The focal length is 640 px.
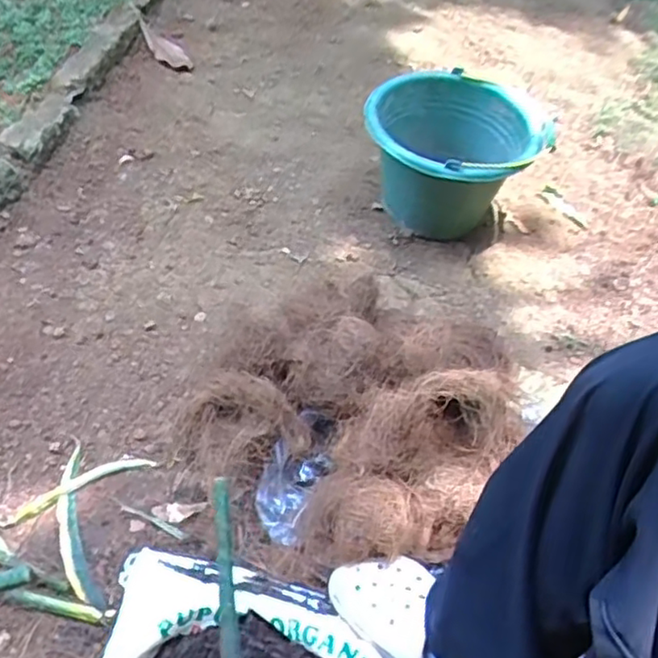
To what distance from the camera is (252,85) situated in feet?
4.594

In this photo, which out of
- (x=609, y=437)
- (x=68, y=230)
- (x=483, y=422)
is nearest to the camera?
(x=609, y=437)

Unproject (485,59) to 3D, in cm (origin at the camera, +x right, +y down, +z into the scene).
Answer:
(40.4, -69.5, 165.3)

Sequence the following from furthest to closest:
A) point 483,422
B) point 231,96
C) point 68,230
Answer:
point 231,96, point 68,230, point 483,422

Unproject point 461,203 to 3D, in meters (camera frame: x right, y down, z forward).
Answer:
(0.224, -0.211, 1.082)

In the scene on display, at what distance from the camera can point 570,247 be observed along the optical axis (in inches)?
47.23

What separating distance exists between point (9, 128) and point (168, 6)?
55.1 cm

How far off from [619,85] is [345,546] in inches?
57.44

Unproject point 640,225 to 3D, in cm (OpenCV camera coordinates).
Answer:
(60.0, -20.0, 123.6)

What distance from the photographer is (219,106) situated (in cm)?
134.0

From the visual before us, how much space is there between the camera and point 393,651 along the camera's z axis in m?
0.641

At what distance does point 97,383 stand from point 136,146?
21.71 inches

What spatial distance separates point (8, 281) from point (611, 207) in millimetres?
1108

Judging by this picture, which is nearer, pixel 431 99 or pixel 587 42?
pixel 431 99

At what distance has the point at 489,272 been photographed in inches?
43.79

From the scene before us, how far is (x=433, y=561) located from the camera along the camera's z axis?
0.730 meters

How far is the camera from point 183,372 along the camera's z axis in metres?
0.914

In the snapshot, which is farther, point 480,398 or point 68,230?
point 68,230

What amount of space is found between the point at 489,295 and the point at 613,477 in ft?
2.392

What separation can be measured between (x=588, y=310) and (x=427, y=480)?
0.527 m

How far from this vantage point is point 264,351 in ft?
2.650

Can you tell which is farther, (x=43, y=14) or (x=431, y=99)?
(x=43, y=14)

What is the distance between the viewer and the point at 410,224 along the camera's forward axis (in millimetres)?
1156
